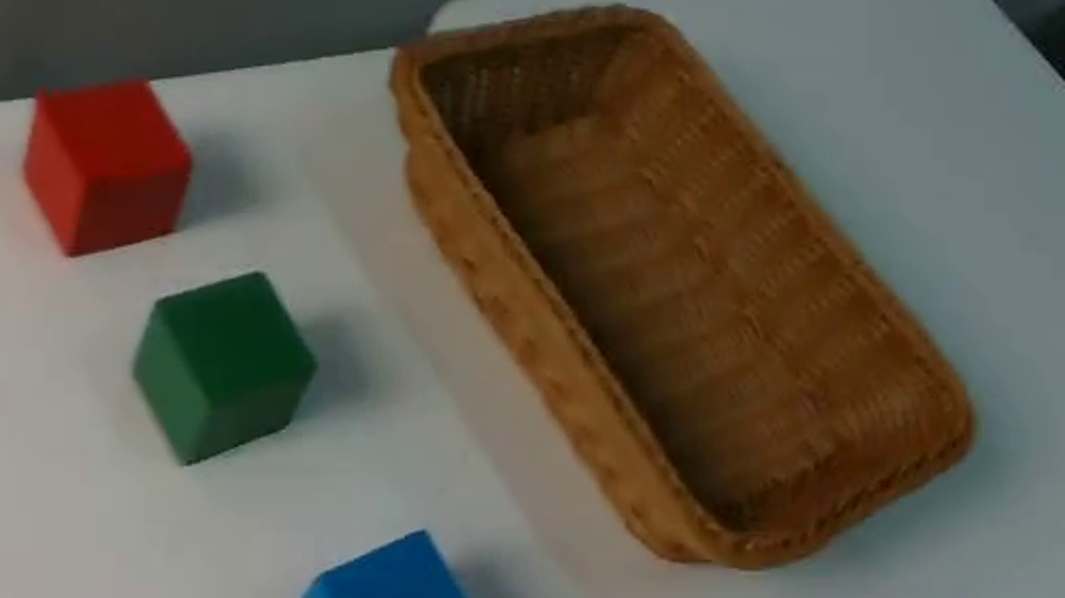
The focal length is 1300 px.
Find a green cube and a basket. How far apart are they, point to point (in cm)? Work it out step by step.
Green cube: pixel (222, 360), depth ≈ 49.7 cm
Basket: pixel (752, 396), depth ≈ 65.6 cm
Gap across the image ≈ 23.4 cm
Depth gap = 65.6 − 49.7 = 15.9 cm
Total distance = √(gap across the image² + depth gap²) = √(23.4² + 15.9²) = 28.3 cm
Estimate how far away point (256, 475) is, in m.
0.532
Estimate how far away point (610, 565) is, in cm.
57.2
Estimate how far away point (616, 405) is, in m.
0.538
